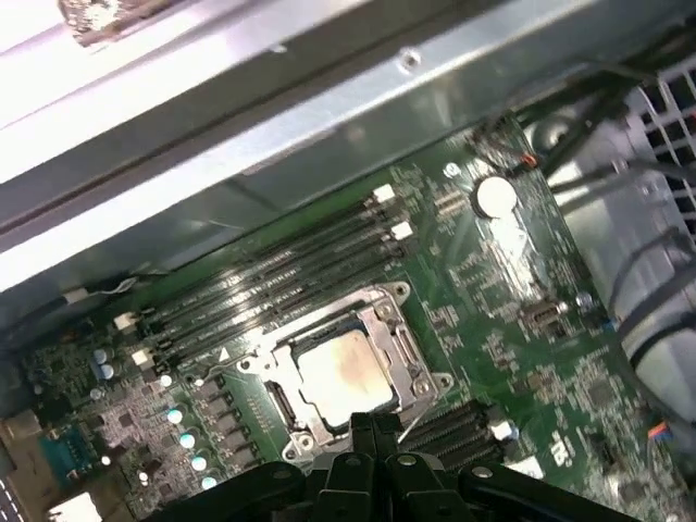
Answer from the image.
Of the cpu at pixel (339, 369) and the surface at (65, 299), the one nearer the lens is the surface at (65, 299).
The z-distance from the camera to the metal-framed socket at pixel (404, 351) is 231mm.
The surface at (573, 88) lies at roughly 245mm from the camera.
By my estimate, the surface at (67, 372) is 240mm from the camera.
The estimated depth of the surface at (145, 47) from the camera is 253mm.
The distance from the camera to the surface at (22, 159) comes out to 252mm.
